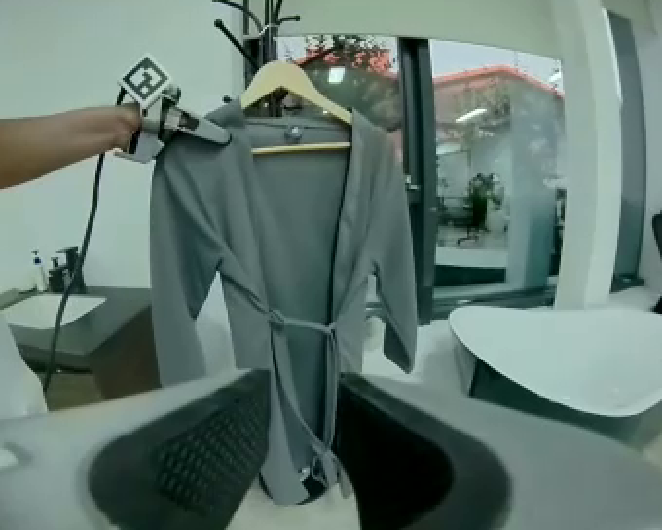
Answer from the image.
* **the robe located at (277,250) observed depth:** 52.0 centimeters
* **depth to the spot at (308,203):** 51.9 centimeters
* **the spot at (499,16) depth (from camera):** 101.4 centimeters
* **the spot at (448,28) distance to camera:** 101.9 centimeters
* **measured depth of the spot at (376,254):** 55.0 centimeters
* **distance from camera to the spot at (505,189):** 136.4 centimeters
